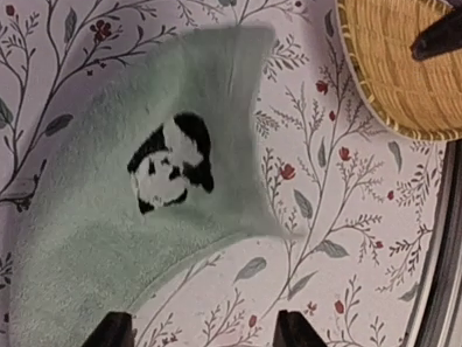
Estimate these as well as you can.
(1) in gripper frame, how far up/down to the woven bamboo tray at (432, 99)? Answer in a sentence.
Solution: It's 3.4 cm down in the gripper's frame.
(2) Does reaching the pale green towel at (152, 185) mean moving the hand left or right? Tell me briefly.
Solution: Easy: left.
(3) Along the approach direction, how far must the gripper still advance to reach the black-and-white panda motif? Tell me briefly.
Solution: 14.5 cm forward.
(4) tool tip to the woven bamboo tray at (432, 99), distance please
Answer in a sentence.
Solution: The gap is 33.5 cm.
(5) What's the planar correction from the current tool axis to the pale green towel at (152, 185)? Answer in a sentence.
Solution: Move 3.0 cm left and 4.5 cm down.
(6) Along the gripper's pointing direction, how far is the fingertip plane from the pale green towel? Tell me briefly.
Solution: Approximately 13.5 cm.
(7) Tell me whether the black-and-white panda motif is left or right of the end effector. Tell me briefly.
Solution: Left, judging by the image.
